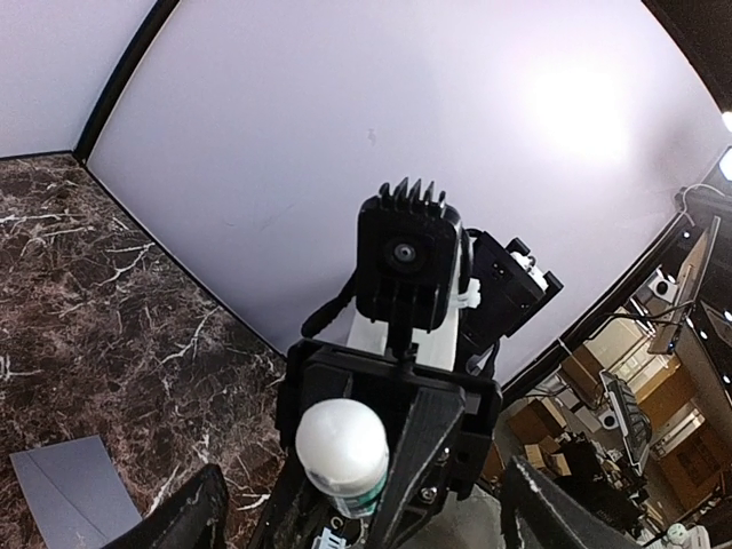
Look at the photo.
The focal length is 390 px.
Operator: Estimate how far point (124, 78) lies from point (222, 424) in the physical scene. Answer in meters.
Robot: 0.704 m
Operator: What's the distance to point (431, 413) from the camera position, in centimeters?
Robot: 13.8 cm
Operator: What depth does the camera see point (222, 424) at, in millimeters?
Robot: 487 mm
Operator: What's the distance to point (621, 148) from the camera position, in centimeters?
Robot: 54.6 cm
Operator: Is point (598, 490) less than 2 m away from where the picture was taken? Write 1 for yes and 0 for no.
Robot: 0
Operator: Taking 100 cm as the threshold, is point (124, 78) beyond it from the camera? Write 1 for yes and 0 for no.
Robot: 0
